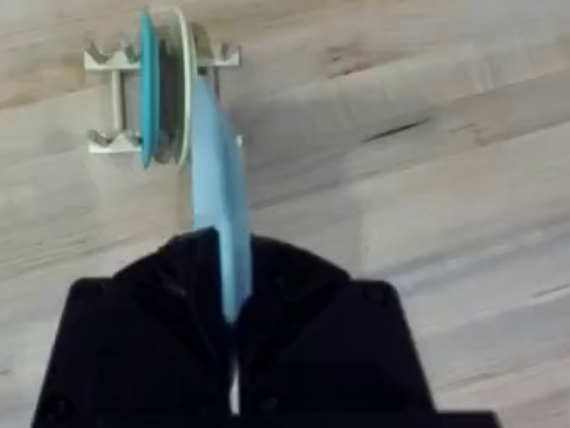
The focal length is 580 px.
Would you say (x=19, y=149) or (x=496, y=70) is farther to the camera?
(x=496, y=70)

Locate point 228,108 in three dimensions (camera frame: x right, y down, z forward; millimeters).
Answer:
(-49, -90, 486)

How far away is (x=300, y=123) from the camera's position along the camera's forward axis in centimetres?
49.6

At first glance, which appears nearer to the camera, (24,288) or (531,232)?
(24,288)

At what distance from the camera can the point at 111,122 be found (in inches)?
18.56

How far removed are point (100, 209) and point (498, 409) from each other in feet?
1.273

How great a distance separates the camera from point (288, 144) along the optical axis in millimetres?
495

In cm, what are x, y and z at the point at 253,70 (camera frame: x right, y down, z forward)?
(-2.7, -12.2, 48.8)

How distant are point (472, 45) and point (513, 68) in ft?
0.137

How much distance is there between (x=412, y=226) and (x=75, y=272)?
0.291m

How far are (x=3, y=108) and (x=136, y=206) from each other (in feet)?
0.449

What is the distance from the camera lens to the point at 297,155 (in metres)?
0.496

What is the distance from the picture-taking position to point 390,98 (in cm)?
50.7

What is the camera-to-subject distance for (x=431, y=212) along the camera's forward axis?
1.692 ft

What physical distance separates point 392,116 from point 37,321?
0.349 meters

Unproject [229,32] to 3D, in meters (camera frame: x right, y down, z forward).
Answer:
(-0.047, -0.154, 0.484)

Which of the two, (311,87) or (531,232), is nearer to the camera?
(311,87)

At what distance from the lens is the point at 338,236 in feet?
1.655

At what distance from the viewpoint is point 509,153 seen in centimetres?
52.4

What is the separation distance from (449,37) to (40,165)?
1.199 feet

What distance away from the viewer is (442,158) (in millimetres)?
515
